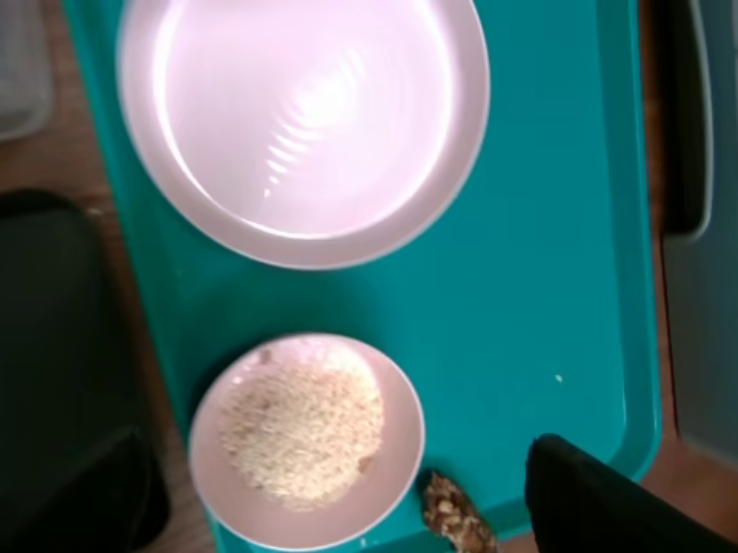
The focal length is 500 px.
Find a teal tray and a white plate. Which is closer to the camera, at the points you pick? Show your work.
Teal tray: at (508, 309), depth ≈ 31.6 cm
White plate: at (305, 102), depth ≈ 26.7 cm
Depths: 26.7 < 31.6
Closer: white plate
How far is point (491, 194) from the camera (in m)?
0.30
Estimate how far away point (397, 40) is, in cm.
27.2
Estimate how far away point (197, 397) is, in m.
0.28
